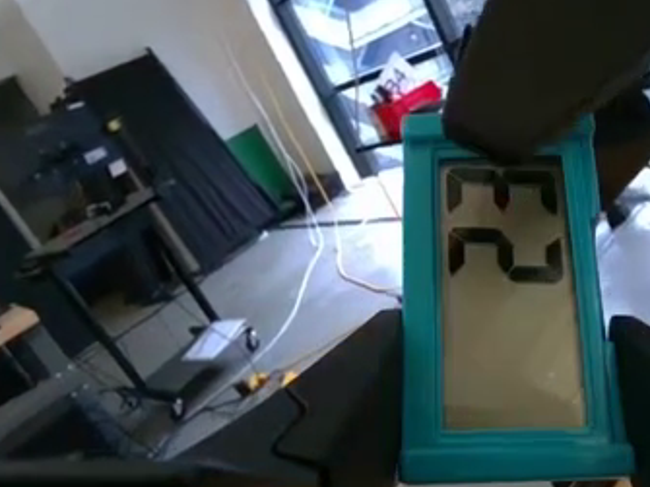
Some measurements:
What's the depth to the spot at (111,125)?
The spot at (111,125) sits about 119.9 in away.
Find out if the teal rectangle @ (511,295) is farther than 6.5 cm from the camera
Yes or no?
Yes
